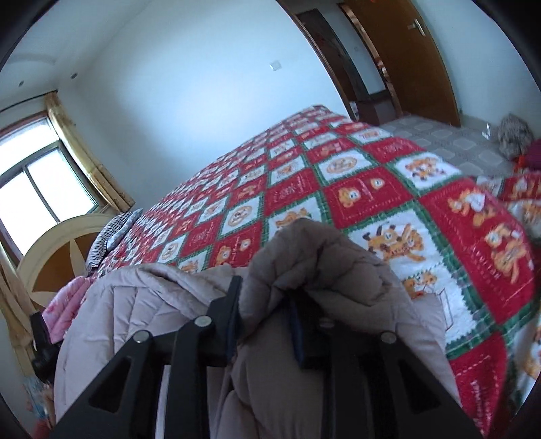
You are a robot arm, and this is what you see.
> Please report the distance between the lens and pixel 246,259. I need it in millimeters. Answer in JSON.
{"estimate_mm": 223}
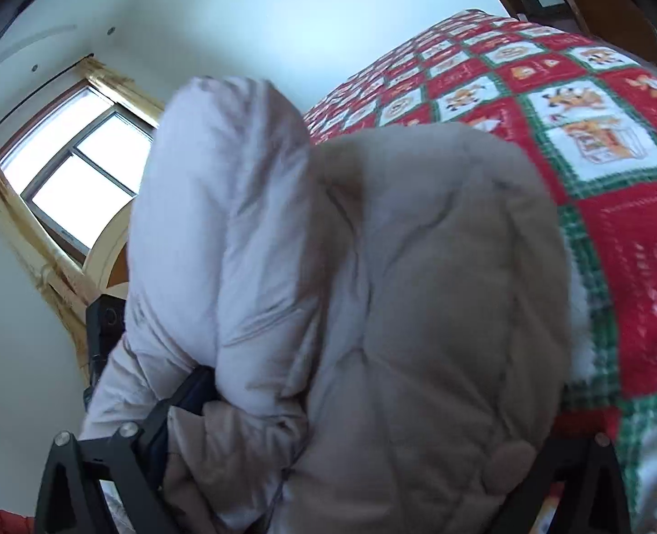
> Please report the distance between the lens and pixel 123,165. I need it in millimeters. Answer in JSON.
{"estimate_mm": 1410}
